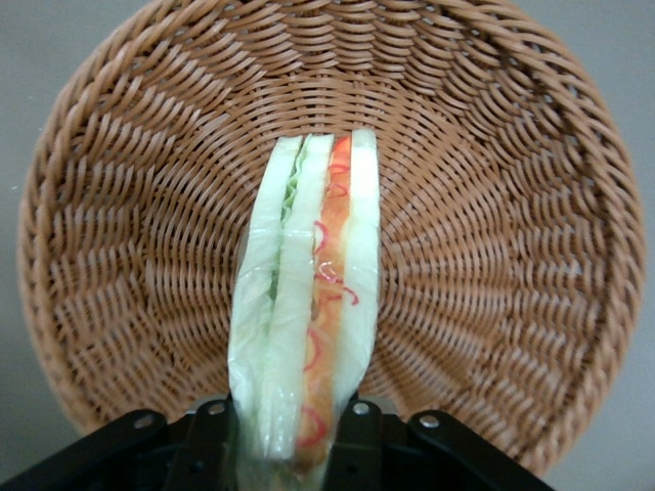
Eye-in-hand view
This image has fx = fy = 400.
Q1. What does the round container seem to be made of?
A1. Woven wicker or rattan

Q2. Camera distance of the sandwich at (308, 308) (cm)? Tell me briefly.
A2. It's roughly 13.6 cm from the lens.

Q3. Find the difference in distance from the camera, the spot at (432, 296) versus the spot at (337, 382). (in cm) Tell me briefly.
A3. 10.0 cm.

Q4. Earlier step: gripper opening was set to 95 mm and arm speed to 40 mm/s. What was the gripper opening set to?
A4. The gripper opening was set to 95 mm.

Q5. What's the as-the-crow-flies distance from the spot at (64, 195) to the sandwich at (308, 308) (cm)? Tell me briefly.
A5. Roughly 13.7 cm in a straight line.

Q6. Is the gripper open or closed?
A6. The gripper is closed around the wrapped sandwich.

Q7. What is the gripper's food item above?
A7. A round basket

